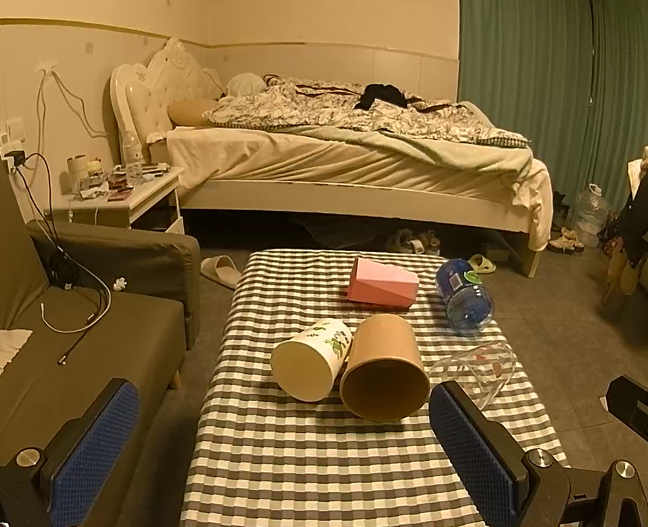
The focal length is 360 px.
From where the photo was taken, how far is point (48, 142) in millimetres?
936

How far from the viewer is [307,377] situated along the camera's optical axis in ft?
1.130

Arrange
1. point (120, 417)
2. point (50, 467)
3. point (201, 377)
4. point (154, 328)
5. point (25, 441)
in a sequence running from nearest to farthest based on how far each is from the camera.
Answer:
1. point (50, 467)
2. point (120, 417)
3. point (25, 441)
4. point (154, 328)
5. point (201, 377)

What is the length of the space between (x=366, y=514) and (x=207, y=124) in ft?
5.575

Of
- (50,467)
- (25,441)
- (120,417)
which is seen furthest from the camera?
(25,441)

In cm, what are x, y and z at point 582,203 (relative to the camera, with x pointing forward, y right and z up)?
(227.9, 210.0, 50.7)

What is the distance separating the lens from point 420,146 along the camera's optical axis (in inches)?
57.33

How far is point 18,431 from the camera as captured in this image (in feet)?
1.361

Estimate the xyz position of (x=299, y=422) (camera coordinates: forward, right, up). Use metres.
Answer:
(0.332, -0.022, -0.160)

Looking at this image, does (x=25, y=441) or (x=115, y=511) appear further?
(x=115, y=511)

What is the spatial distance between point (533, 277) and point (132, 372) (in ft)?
6.315

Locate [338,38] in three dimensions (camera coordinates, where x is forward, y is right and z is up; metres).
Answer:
(2.482, 0.173, 1.835)

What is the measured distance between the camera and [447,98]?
8.863 ft

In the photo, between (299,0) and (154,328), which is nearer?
(154,328)

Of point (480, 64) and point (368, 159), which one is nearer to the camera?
point (368, 159)

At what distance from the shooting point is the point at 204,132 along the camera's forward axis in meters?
1.482

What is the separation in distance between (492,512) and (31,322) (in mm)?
999

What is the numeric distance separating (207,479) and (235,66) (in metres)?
3.021

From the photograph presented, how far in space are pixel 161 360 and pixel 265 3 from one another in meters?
2.852

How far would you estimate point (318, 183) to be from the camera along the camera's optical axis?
1504 millimetres

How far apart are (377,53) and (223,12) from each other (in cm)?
132.2

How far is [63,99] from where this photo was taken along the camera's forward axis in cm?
97.0

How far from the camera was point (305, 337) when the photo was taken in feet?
1.151
